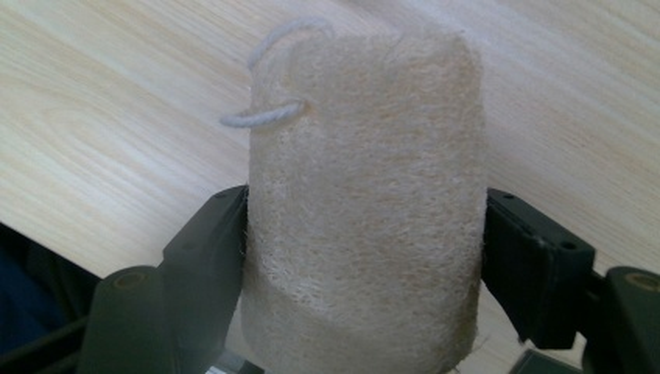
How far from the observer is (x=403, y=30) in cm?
12.9

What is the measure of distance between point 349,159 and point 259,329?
0.047 m

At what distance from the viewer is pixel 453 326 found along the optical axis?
76 mm

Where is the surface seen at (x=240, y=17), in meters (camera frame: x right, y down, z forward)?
(-0.036, -0.067, 0.135)

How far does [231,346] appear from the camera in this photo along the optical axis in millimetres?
186

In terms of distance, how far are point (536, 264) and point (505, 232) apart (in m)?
0.011

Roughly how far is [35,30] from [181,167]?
0.279ft

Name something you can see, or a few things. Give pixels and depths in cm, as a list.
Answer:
- pale loofah sponge [361, 203]: 7.0 cm

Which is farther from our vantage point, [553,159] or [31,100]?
[31,100]

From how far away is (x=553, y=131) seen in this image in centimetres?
13.4

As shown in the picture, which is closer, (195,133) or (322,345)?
(322,345)

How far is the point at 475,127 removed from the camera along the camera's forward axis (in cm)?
6.8

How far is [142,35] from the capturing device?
14.2 centimetres

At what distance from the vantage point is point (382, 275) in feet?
0.237

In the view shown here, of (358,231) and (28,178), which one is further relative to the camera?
(28,178)

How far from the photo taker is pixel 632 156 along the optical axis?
0.437ft

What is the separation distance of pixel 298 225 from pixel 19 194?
186mm

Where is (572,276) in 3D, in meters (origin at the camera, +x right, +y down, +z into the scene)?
(0.048, 0.018, 0.066)
